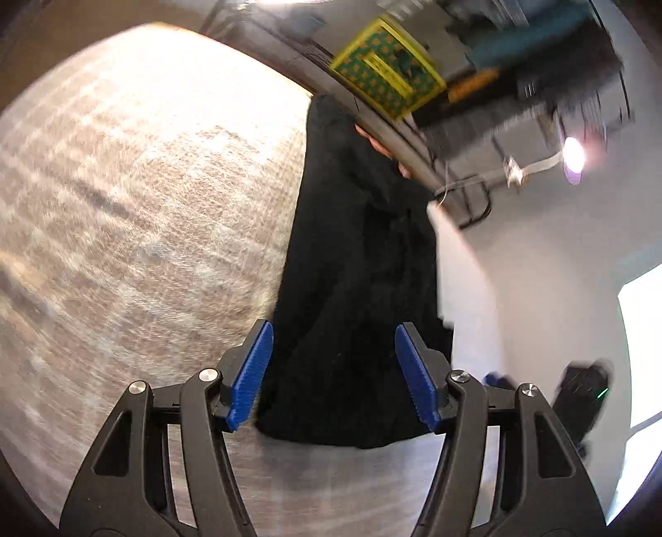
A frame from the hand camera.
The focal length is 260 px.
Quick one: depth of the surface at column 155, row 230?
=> Approximately 17.0 centimeters.
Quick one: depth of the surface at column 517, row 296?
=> Approximately 120.5 centimeters.
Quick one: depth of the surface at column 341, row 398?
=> Approximately 20.0 centimeters.
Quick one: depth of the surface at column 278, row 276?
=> Approximately 22.7 centimeters.
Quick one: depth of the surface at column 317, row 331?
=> Approximately 21.2 centimeters.
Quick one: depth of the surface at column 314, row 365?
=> Approximately 19.7 centimeters.
